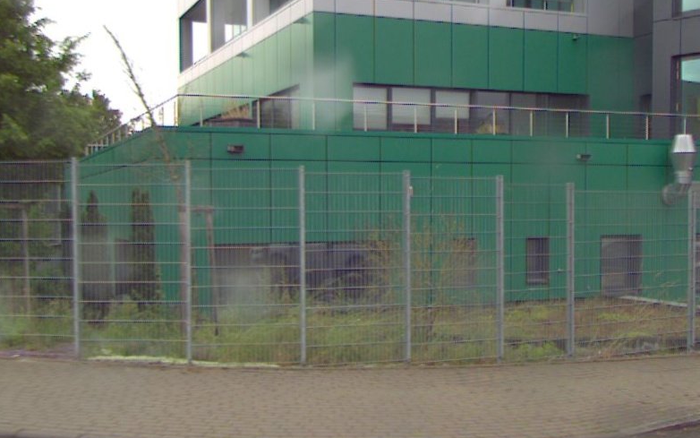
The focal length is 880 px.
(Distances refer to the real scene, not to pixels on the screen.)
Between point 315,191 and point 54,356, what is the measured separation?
9.71 m

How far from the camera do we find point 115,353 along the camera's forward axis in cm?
945

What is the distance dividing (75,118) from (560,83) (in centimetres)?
1788

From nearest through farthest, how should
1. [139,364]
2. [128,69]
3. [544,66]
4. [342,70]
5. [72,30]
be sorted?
[139,364] < [128,69] < [72,30] < [342,70] < [544,66]

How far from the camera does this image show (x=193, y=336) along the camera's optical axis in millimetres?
10890

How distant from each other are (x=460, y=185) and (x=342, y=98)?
594 cm

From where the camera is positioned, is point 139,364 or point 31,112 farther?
point 31,112

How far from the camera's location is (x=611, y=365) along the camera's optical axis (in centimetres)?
1033

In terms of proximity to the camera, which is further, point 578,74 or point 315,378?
point 578,74

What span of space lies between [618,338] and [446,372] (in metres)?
4.04

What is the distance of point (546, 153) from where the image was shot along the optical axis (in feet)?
68.1

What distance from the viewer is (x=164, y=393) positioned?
7866 millimetres

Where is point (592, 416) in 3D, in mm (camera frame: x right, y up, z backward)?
(2115, -1663, -7704)

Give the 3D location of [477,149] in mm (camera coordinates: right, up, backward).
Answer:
(2874, 1507, -19980)

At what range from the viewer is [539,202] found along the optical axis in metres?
20.7

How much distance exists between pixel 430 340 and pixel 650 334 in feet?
13.0

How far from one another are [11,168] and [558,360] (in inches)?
326

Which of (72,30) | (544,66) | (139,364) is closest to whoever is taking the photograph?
(139,364)

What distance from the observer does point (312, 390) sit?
8.25 metres

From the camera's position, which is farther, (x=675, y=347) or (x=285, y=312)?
(x=675, y=347)

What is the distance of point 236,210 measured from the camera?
17801 mm

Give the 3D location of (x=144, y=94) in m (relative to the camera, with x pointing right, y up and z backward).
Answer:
(-2.71, 1.58, -11.64)

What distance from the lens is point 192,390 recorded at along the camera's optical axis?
801cm
